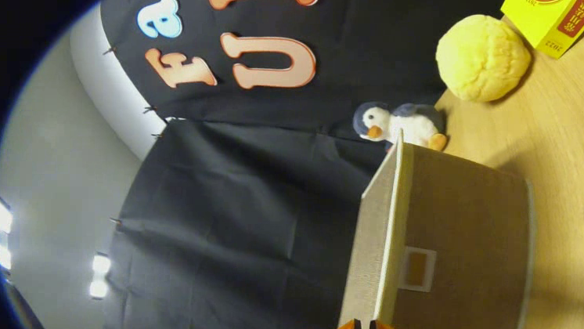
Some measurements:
**Find the difference in distance from the camera, the spot at pixel x=426, y=31 versus the spot at pixel x=520, y=137. Report lengths in centimetres.**
27.1 centimetres

**Find the difference in distance from the camera, the black cloth wall at x=232, y=236 versus the yellow plush ball at x=483, y=57. Report lengths in centimetres.**
77.9 centimetres

**Find the difference in distance from the camera, the spot at pixel x=177, y=160 versus the spot at pixel x=217, y=313. Report lengths in centimetres.**
48.2 centimetres

**Find the difference in distance from the camera, the spot at pixel x=330, y=175 versus the grey-brown fabric box at x=475, y=260. Report lengths in centimetres.**
95.2 centimetres

